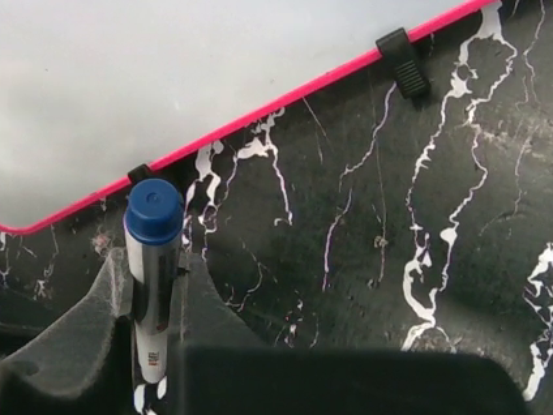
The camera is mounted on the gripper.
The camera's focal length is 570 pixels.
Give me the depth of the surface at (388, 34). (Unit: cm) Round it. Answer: 26 cm
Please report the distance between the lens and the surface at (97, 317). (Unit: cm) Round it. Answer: 9 cm
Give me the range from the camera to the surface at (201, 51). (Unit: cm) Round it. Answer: 27 cm
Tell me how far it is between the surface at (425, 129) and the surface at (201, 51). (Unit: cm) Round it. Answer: 11 cm
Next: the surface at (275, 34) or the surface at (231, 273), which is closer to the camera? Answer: the surface at (275, 34)
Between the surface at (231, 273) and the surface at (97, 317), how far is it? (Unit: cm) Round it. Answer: 23 cm
